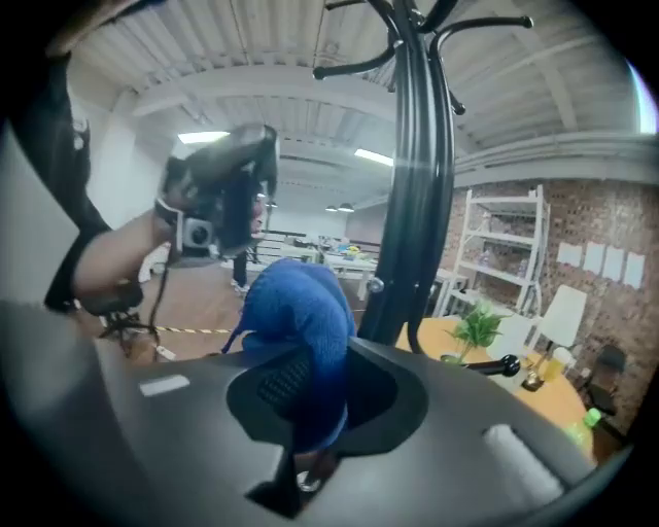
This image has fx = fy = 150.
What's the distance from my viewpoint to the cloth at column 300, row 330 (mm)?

82 millimeters.

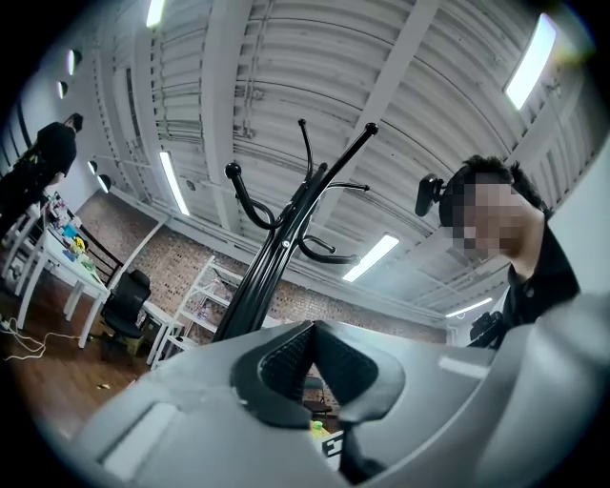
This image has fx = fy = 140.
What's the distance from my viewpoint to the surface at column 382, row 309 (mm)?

3179 millimeters.

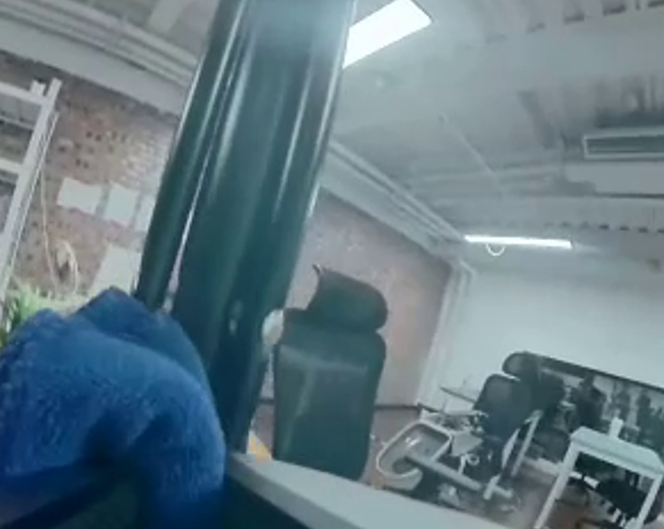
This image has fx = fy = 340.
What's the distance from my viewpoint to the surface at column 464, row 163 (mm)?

3734 millimeters.

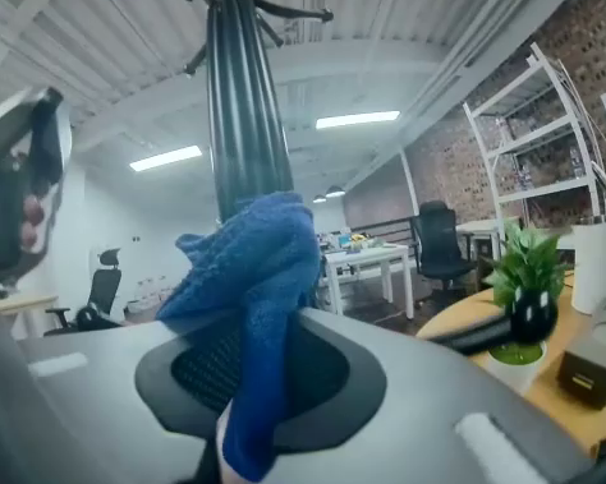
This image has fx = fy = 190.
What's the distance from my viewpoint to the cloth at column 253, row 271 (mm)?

82 millimeters.

